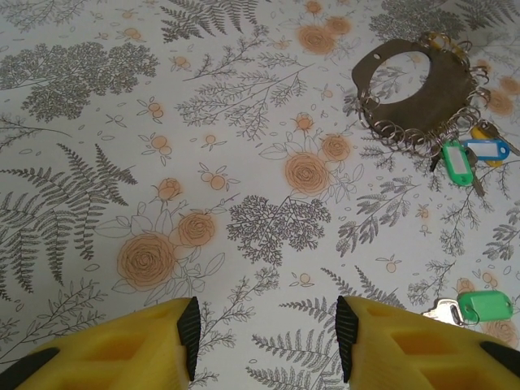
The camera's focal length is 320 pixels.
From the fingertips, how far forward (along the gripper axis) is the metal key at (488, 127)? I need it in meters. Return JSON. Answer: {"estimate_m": 0.27}
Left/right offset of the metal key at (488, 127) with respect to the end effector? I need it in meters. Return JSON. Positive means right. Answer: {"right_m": 0.24}
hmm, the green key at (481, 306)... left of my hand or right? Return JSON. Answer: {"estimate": "right"}
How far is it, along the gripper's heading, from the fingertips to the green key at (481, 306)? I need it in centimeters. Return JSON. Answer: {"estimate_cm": 12}
